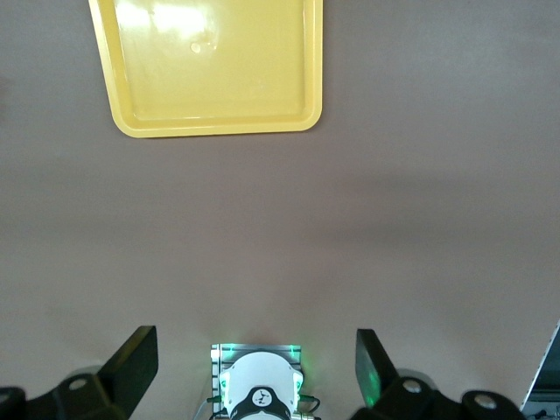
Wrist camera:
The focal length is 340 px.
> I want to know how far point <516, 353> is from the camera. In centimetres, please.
78.1 centimetres.
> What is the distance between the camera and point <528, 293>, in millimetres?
722 millimetres.
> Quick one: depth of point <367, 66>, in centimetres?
54.9 centimetres.
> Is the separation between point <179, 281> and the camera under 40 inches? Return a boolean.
True
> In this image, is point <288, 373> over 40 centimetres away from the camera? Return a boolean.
True
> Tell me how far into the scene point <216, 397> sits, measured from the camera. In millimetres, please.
772 millimetres.
